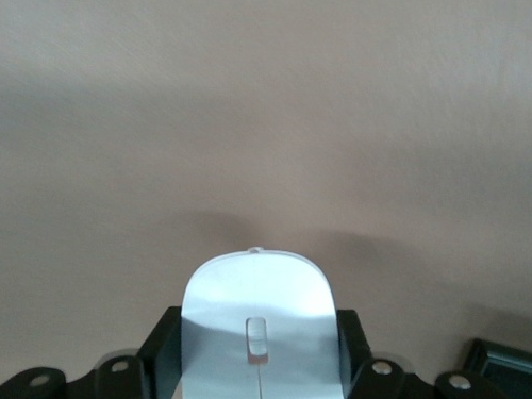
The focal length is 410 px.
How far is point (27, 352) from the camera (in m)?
0.229
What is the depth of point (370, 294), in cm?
21.6
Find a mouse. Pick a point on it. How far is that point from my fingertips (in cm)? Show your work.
Where the fingertips would meet: pixel (261, 343), depth ≈ 16.4 cm
Mouse: pixel (261, 375), depth ≈ 13.5 cm
Forward = object depth − fingertip depth = 13.5 − 16.4 = -2.9 cm
Right of the fingertips ≈ 0.2 cm
Down from the fingertips ≈ -0.1 cm
Straight-line distance = √(forward² + right² + down²) = √((-2.9)² + 0.2² + (-0.1)²) = 2.9 cm
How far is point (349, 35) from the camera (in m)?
0.192
